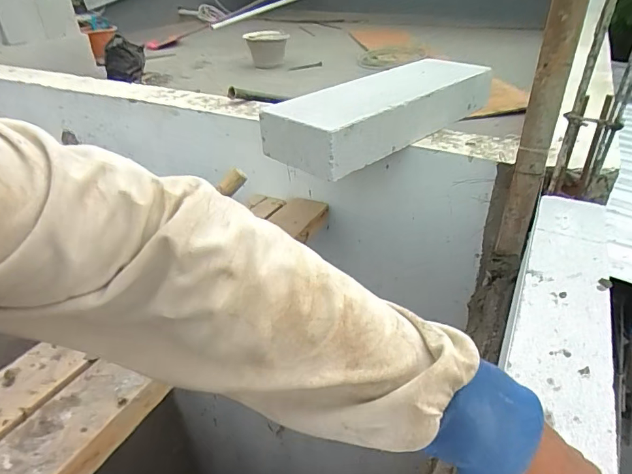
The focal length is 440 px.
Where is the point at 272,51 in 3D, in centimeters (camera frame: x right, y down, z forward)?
(-21.2, -91.8, 218.1)

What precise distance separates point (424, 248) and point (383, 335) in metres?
0.81

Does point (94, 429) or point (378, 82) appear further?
point (378, 82)

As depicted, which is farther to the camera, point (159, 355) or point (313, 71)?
point (313, 71)

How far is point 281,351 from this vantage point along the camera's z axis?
250 mm

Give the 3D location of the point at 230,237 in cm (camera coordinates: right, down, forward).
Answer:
(-4.7, 0.0, 24.4)

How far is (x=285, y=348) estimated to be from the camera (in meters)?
0.25

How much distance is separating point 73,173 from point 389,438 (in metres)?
0.21

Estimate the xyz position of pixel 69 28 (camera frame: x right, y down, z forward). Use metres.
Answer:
(-1.171, -0.995, 2.158)

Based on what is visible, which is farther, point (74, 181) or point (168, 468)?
point (168, 468)

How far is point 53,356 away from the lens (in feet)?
2.35

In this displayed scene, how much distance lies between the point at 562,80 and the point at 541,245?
29.9cm

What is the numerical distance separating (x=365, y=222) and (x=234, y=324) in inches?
33.97

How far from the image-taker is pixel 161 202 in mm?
243

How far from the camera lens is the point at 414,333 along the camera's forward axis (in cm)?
26.5

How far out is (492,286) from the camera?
0.83 m

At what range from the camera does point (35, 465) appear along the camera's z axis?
55.5 centimetres

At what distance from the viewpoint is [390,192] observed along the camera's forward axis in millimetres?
1012

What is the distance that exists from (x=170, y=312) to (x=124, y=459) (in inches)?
78.27

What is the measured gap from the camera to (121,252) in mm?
231

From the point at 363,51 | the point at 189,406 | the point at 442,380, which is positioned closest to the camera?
the point at 442,380

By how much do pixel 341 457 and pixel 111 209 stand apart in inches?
91.36

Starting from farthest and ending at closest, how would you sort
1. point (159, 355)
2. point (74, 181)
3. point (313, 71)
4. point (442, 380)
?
1. point (313, 71)
2. point (159, 355)
3. point (442, 380)
4. point (74, 181)
